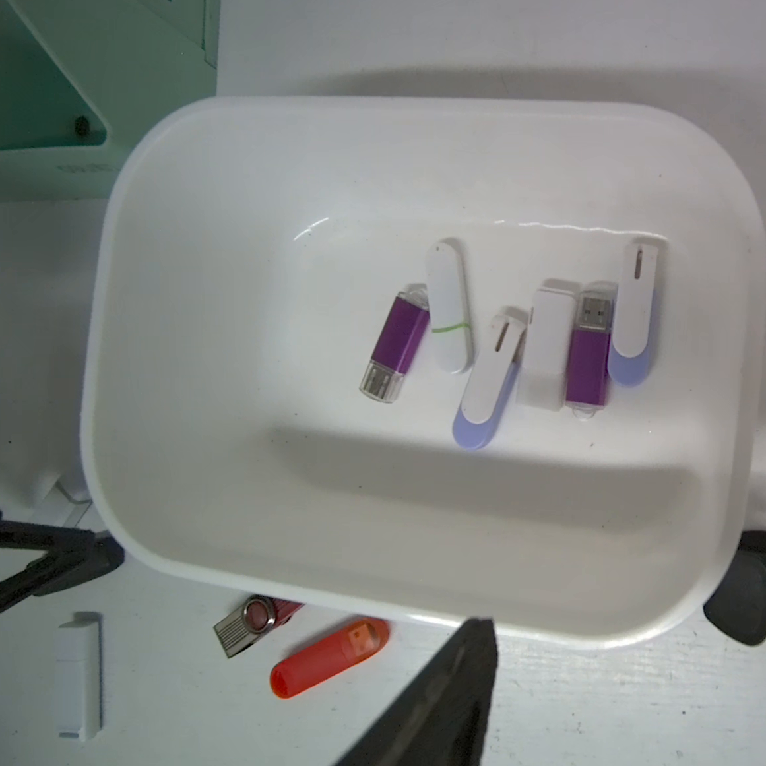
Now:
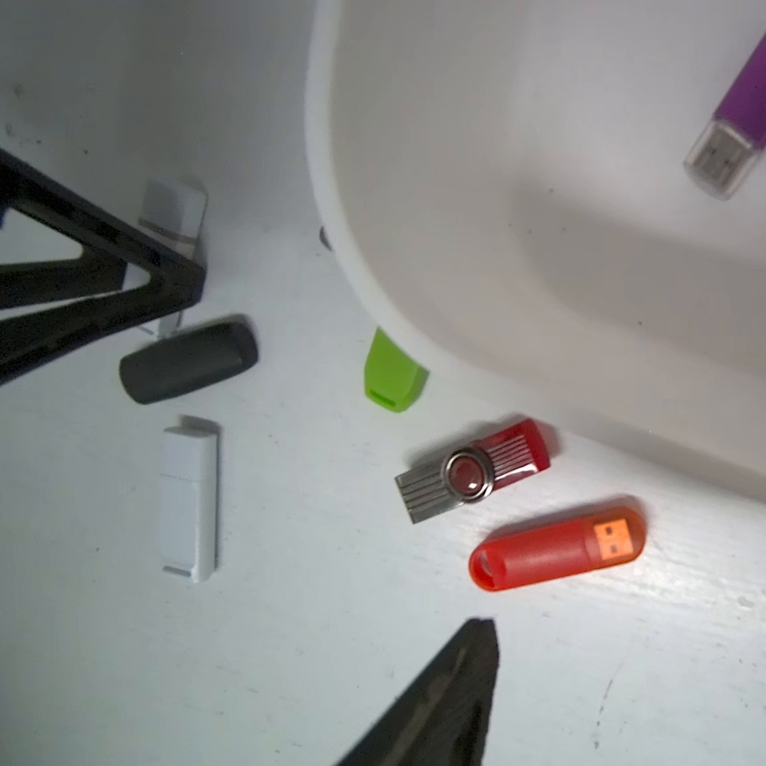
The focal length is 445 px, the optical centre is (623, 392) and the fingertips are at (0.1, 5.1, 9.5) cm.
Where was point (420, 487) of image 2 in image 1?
[229, 630]
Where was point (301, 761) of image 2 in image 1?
out of view
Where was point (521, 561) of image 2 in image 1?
[303, 671]
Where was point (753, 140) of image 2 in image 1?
[392, 369]
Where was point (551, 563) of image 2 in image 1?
[323, 667]
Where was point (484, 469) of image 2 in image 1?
[268, 608]
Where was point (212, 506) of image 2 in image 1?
[95, 677]
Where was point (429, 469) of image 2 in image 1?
[233, 615]
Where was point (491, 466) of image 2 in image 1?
[273, 604]
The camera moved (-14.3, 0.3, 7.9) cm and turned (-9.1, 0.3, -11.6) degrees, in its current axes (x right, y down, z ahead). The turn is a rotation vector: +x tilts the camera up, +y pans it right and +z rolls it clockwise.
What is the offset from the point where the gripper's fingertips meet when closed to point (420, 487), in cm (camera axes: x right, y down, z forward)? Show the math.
Match in image 1: (229, 630)
Lens distortion: small
Corrected for the turn = (229, 630) rotated by (9.1, -0.3, 11.6) degrees = (215, 469)
Parallax in x = 215 - 420 = -205 px
Pixels from centre = 215 - 623 = -408 px
Depth = (focal length * move right - pixels from centre * move ahead) / parallax = (445 * (-14.3) - (-408) * 7.9) / (-205) = (-6363.5 - (-3223.2)) / (-205) = -3140.3 / (-205) = 15.3 cm
Right of the camera: about -7.0 cm
Down from the camera: about 3.1 cm
Offset = (right, down, depth) - fingertips = (-7.0, 3.1, 15.3) - (0.1, 5.1, 9.5) = (-7.1, -2.0, 5.8) cm
Between the fingers? no
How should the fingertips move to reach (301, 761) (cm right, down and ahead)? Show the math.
Match in image 1: out of view, so can't triangulate
Depth by eye: about 18.0 cm
Right of the camera: about -13.1 cm
Down from the camera: about 14.0 cm
Offset = (right, down, depth) - fingertips = (-13.1, 14.0, 18.0) - (0.1, 5.1, 9.5) = (-13.2, 8.9, 8.5) cm
Between the fingers? no
